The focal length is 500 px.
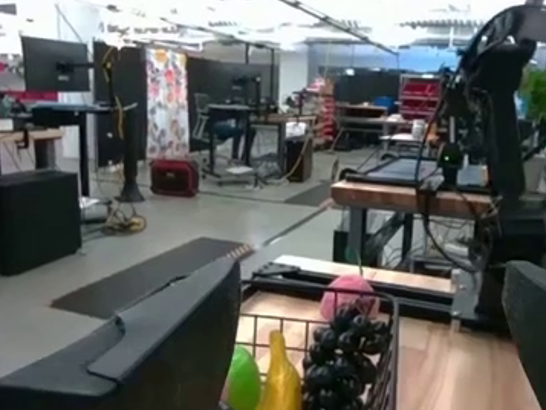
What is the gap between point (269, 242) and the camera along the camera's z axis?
146.70 inches

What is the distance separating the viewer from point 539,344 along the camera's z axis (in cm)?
8.6

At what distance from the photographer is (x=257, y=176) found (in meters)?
5.54

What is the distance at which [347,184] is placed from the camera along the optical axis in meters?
1.78

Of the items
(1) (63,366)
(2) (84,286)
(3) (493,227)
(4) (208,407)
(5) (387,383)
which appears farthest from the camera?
(2) (84,286)

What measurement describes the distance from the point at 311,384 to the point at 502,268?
0.35 meters

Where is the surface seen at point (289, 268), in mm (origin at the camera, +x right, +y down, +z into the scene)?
(31, 107, 843)

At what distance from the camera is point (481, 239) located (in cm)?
67.0

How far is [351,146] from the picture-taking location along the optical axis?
556.2 centimetres

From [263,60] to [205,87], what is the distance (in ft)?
2.41

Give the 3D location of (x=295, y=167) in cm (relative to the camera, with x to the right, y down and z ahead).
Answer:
(27.5, -42.0, 556.9)

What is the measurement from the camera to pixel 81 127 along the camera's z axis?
424.0cm

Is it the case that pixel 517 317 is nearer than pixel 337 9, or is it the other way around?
pixel 517 317

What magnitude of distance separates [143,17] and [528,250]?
19.475ft

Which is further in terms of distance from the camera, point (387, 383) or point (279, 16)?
point (279, 16)

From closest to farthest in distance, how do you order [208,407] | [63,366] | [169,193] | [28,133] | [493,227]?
1. [63,366]
2. [208,407]
3. [493,227]
4. [28,133]
5. [169,193]

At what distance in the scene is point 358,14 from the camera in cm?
530.7

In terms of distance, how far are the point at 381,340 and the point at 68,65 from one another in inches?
174.40

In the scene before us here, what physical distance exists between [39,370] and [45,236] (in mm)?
3586

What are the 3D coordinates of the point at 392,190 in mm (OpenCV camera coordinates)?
(423, -51, 1710)

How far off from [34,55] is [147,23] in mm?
2074

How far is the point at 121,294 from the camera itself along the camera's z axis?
2.88 metres

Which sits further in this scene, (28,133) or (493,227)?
(28,133)
